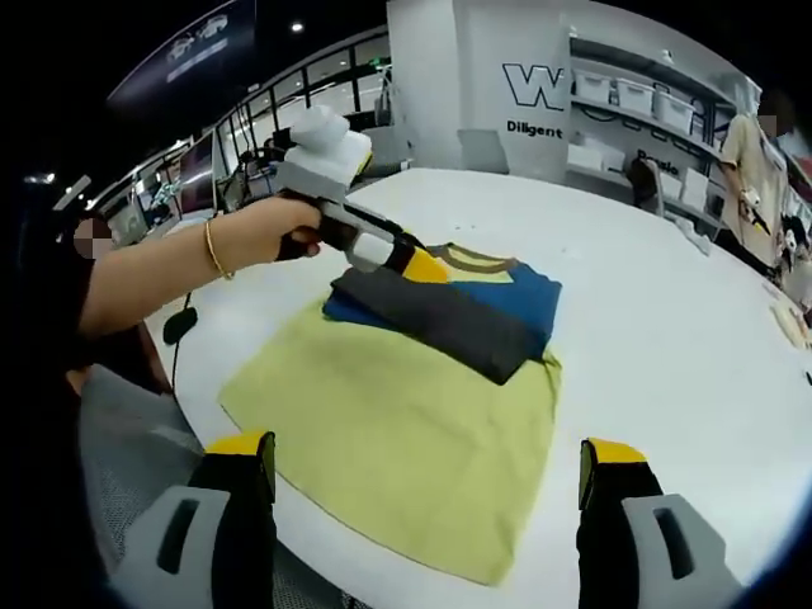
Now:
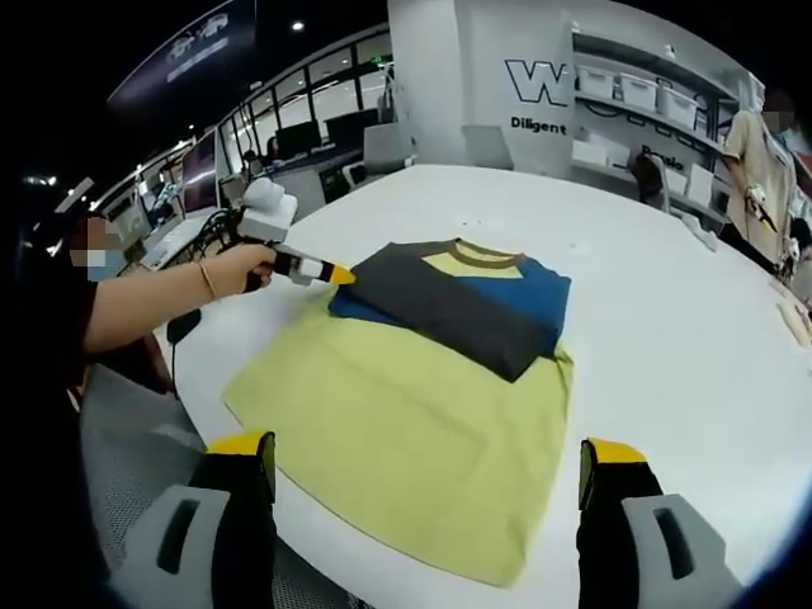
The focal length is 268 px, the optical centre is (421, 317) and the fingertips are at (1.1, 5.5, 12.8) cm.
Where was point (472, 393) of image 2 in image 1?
[462, 396]
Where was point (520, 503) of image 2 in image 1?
[508, 502]
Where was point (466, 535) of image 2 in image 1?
[456, 534]
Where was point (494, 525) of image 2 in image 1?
[484, 525]
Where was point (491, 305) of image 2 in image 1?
[481, 309]
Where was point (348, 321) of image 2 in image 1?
[342, 325]
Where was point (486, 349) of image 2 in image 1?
[476, 353]
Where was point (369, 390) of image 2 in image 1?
[363, 392]
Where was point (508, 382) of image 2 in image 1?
[497, 385]
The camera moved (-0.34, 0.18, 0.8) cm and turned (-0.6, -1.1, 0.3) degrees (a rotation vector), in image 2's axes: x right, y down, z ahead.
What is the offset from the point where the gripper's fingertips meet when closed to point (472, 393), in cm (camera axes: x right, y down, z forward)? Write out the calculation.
Match in image 1: (462, 396)
Lens distortion: small
With the camera's turn undone = (462, 396) rotated by (0.6, 1.1, -0.3) degrees = (468, 393)
Shift in x = 468 − 472 = -4 px, too small to triangulate
Depth by eye ≈ 25.5 cm
Right of the camera ≈ 5.0 cm
Down from the camera ≈ 7.5 cm
From the fingertips = (right, down, depth) − fingertips = (5.0, 7.5, 25.5) − (1.1, 5.5, 12.8) = (3.9, 2.0, 12.7) cm
Is that point where the fingertips would close? no
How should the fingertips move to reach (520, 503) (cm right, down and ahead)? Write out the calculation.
Match in image 1: (508, 502)
Lens distortion: too large to triangulate
Depth by eye ≈ 17.0 cm
Right of the camera ≈ 8.1 cm
Down from the camera ≈ 15.2 cm
From the fingertips = (right, down, depth) − fingertips = (8.1, 15.2, 17.0) − (1.1, 5.5, 12.8) = (7.0, 9.7, 4.2) cm
Is that point where the fingertips would close? no
